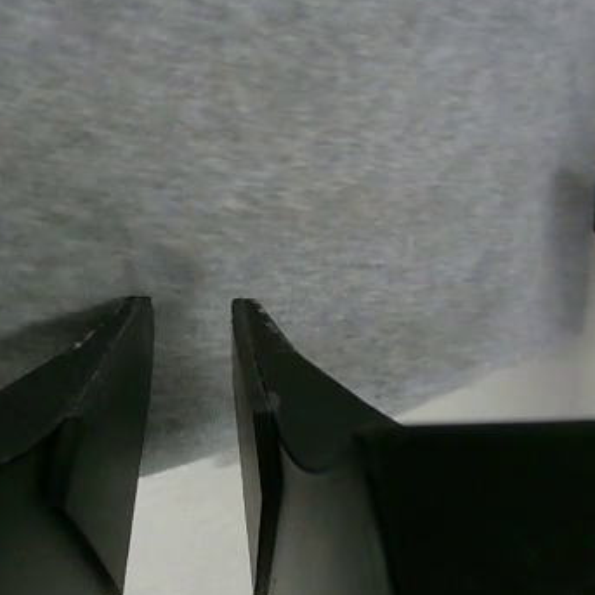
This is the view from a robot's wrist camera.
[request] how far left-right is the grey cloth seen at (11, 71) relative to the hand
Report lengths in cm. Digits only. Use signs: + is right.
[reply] -3.2
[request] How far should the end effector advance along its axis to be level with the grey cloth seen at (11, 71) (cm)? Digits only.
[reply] 2.2
